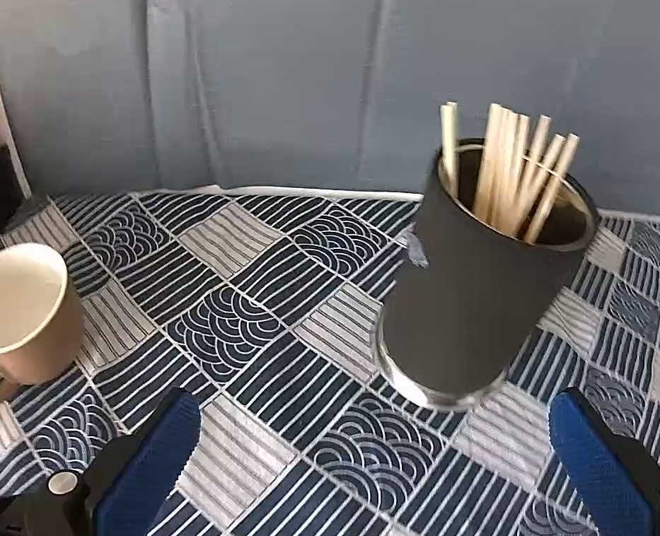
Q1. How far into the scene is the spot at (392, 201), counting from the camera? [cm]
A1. Roughly 46.6 cm.

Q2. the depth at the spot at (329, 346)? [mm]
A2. Looks like 337 mm.

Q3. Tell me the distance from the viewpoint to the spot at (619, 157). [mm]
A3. Somewhere near 431 mm.

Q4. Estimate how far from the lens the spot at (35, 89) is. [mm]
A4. Around 336 mm.

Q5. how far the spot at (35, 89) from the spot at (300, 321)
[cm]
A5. Just about 35.2 cm.

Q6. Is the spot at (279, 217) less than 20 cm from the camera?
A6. no

